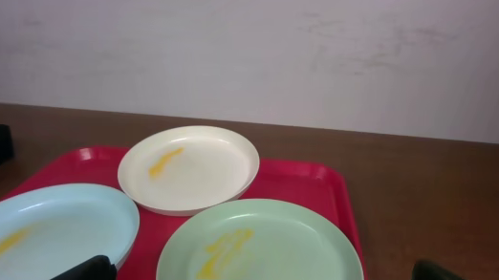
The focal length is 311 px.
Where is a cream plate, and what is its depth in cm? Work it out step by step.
Pixel: (189, 168)
Endpoints: (127, 192), (252, 143)
Apparent size = sqrt((252 - 127)**2 + (192 - 143)**2) = 134 px
Actual size ~ 18.4 cm
Distance from the camera = focal length * actual size / apparent size = 311 * 18.4 / 134 = 42.7 cm
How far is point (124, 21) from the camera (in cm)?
56.2
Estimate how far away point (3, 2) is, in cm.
57.4
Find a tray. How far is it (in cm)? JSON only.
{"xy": [316, 183], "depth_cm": 43.6}
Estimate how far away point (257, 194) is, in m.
0.41
